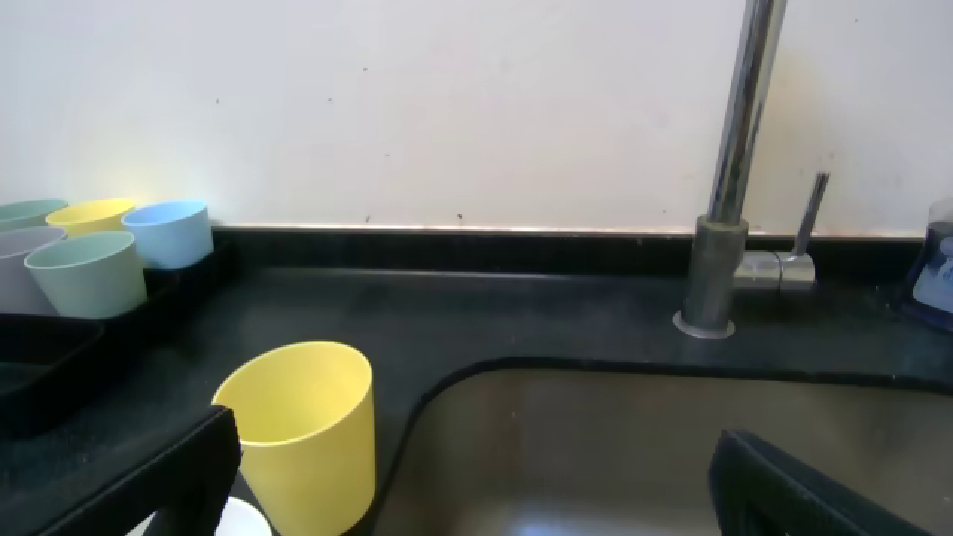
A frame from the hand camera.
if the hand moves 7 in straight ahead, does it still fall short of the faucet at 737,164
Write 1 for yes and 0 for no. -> 1
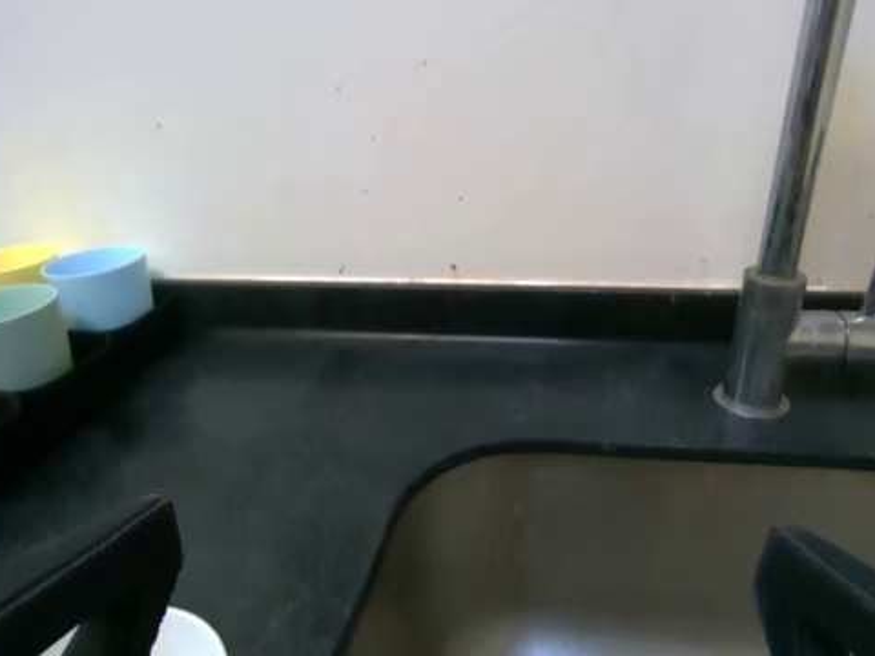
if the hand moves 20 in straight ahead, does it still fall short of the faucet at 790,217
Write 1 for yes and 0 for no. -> 0
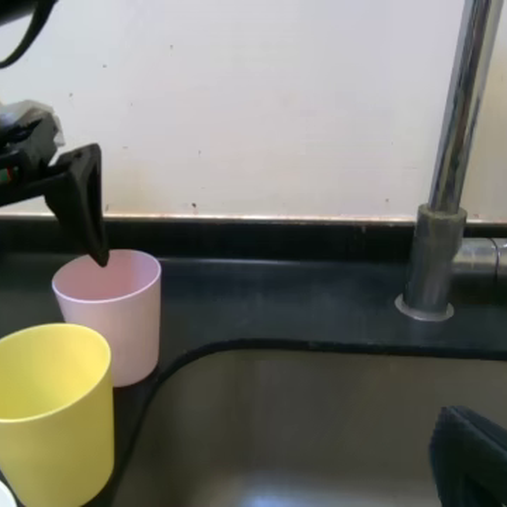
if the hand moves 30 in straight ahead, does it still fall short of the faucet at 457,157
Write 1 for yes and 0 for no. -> 0
